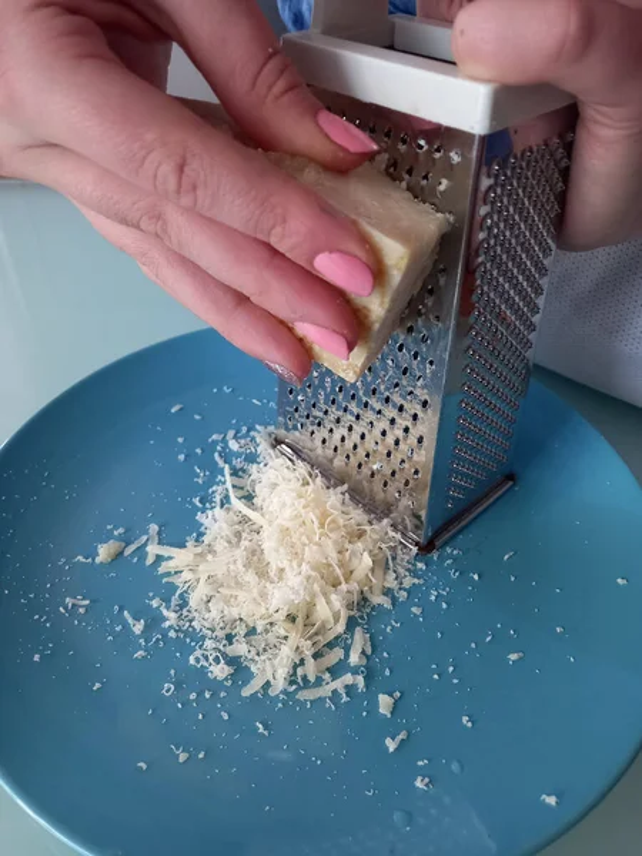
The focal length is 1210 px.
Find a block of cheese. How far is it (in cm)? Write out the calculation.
Location: (388, 243)
Opposite edges: (365, 166), (374, 360)
Span in pixels = √((374 - 365)² + (360 - 166)²) = 194 px
Real span ≈ 5.3 cm
Depth = focal length × real span / span in pixels = 1210 × 5.3 / 194 = 33.1 cm
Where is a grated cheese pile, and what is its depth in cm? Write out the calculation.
Location: (281, 581)
Opposite edges: (224, 678), (330, 490)
Span in pixels = √((330 - 224)² + (678 - 490)²) = 216 px
Real span ≈ 6.7 cm
Depth = focal length × real span / span in pixels = 1210 × 6.7 / 216 = 37.5 cm
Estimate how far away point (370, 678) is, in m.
0.349
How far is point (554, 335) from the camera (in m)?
0.467
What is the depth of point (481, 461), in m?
0.400
